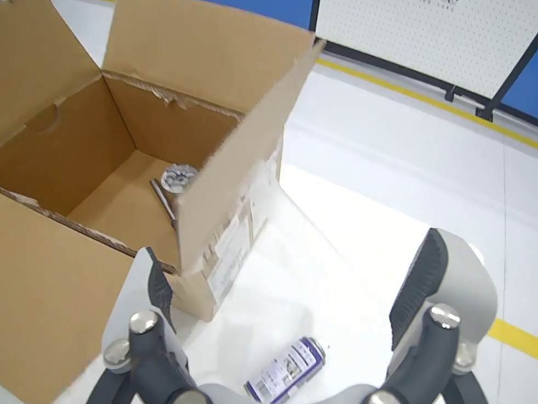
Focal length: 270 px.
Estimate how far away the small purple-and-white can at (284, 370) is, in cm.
29.1
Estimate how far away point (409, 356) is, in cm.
7.0
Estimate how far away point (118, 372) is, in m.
0.078
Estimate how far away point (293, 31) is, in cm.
32.3
